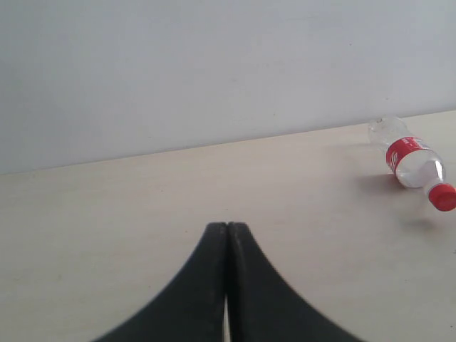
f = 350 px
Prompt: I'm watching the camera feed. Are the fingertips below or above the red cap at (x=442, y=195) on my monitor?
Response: In the picture, the fingertips are below the red cap at (x=442, y=195).

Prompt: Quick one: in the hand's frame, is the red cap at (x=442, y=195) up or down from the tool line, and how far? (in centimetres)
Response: The up/down offset of the red cap at (x=442, y=195) from the tool axis, in the gripper's own frame, is 11.1cm down.

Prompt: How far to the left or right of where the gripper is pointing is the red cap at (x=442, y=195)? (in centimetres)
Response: The left/right gap between the gripper fingers and the red cap at (x=442, y=195) measures 24.1cm right.

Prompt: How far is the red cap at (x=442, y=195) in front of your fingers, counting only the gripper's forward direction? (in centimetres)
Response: Ignoring sideways offset, the red cap at (x=442, y=195) is ahead of the fingertips along the gripper's pointing direction by 25.7cm.

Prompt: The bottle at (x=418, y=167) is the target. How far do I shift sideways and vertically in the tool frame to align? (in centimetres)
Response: Aligning the claw with the bottle at (x=418, y=167) in the gripper frame takes 25.6cm right and 11.1cm down.

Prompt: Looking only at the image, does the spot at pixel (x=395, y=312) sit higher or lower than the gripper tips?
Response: The spot at pixel (x=395, y=312) is lower in the image.

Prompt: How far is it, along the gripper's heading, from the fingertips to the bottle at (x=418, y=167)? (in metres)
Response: The approach-axis offset between the TCP and the bottle at (x=418, y=167) is 0.339m.

